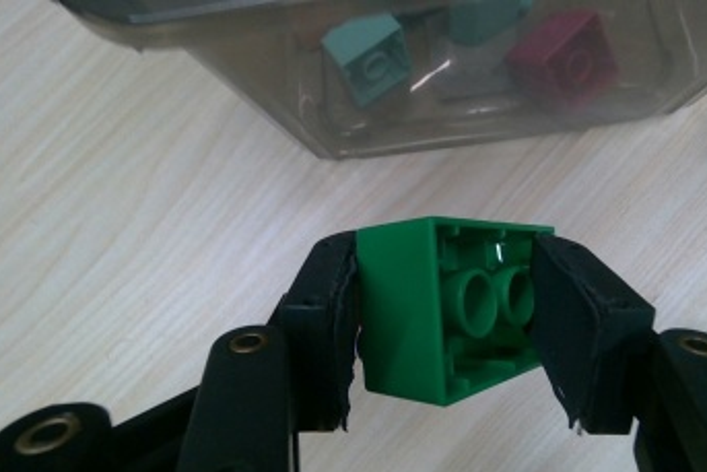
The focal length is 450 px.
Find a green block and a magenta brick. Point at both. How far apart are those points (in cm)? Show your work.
Green block: at (446, 283), depth ≈ 9.0 cm
Magenta brick: at (561, 62), depth ≈ 14.6 cm
Difference across the image ≈ 8.0 cm
Depth difference = 14.6 - 9.0 = 5.6 cm
Total distance = √(difference across the image² + depth difference²) = √(8.0² + 5.6²) = 9.8 cm
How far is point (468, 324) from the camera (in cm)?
9.0
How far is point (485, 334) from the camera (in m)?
0.091
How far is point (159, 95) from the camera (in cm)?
24.3
